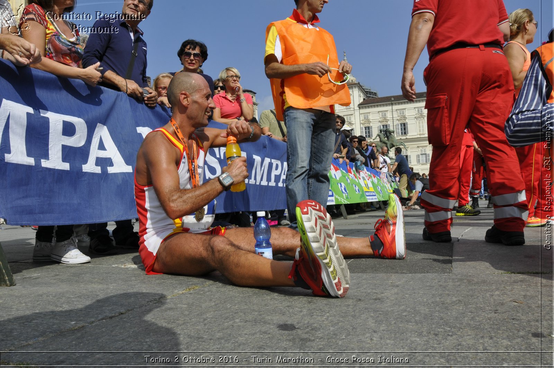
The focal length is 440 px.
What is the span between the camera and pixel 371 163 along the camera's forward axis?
50.7ft

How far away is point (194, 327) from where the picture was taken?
1.70 m

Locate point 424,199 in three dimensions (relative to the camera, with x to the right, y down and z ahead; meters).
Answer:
(1.33, 0.14, 3.93)

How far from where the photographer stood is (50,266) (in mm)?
3375

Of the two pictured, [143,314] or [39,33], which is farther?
[39,33]

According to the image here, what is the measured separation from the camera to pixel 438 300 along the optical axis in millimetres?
1966

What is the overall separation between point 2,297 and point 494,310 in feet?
7.70

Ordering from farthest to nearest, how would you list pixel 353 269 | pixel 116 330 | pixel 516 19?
1. pixel 516 19
2. pixel 353 269
3. pixel 116 330

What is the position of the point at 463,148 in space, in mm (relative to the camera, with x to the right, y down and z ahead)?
(3437, -651, 8023)

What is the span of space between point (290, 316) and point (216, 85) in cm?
563

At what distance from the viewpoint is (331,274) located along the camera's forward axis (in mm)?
2039

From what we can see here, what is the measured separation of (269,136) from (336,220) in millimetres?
3057

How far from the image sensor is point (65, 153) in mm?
3562

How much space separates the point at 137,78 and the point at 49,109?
139cm

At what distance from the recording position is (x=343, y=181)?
416 inches

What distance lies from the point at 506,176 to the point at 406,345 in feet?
8.53

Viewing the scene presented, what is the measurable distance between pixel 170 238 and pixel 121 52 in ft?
8.30

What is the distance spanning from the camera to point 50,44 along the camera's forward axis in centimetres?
365

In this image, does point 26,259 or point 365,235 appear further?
point 365,235

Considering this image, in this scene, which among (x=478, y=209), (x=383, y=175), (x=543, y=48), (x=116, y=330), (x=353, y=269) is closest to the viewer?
(x=116, y=330)

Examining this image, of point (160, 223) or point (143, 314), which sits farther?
point (160, 223)

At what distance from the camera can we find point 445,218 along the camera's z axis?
3.88 m

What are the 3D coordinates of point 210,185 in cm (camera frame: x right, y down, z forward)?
(-43, 1, 279)
